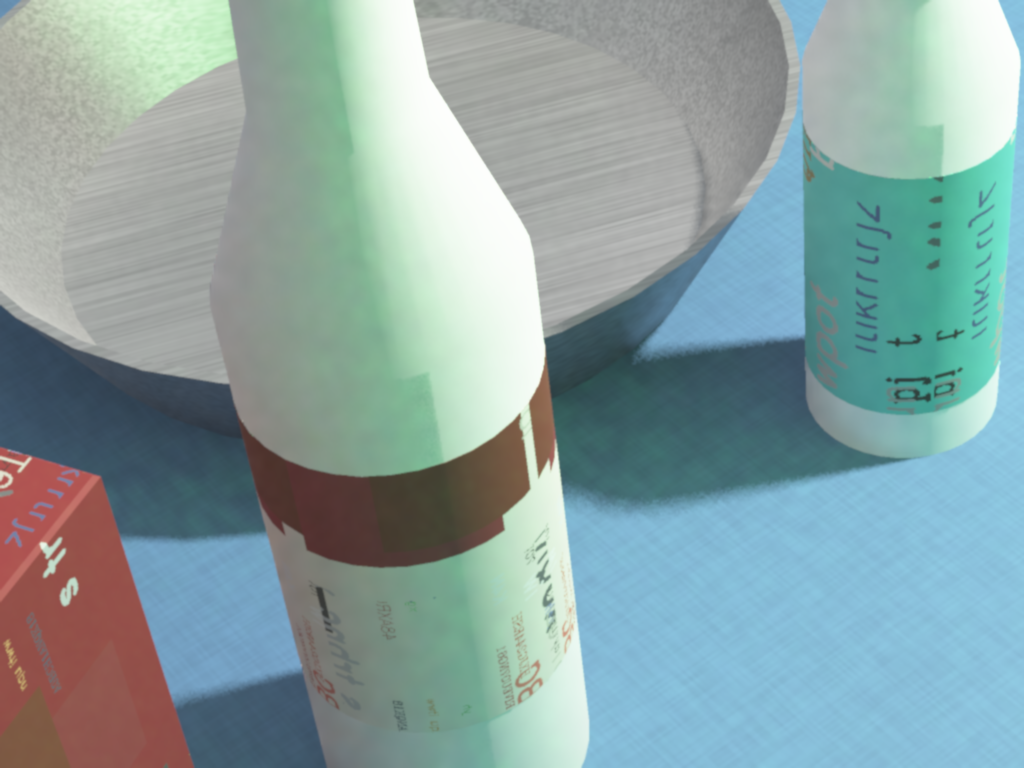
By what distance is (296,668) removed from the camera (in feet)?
1.717

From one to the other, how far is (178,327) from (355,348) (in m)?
0.234

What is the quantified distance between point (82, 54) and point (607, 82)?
0.159m

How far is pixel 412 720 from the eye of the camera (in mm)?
453

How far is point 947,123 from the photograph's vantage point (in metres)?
0.484

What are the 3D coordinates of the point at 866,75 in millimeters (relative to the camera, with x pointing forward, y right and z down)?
(483, 77, -67)

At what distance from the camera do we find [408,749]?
460 mm

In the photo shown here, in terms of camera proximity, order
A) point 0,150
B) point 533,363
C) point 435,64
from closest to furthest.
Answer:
point 533,363 < point 0,150 < point 435,64

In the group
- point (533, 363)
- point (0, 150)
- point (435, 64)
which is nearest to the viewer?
point (533, 363)

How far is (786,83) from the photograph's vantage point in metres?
0.597

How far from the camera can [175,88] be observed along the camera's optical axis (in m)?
0.693

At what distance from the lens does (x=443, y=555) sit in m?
0.420

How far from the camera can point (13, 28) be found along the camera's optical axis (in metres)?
0.657

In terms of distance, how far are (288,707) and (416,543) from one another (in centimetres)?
11.3

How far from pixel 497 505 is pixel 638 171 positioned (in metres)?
0.240

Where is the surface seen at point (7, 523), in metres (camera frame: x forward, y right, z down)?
(0.355, -0.080, 0.022)

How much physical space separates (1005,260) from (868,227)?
1.72 inches

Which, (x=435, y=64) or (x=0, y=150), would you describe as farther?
(x=435, y=64)

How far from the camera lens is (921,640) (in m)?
0.511

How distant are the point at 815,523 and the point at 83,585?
0.227 metres

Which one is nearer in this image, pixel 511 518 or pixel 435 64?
pixel 511 518

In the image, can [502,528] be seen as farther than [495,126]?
No

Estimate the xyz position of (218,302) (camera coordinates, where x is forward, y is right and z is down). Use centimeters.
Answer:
(40.2, -5.3, -1.5)
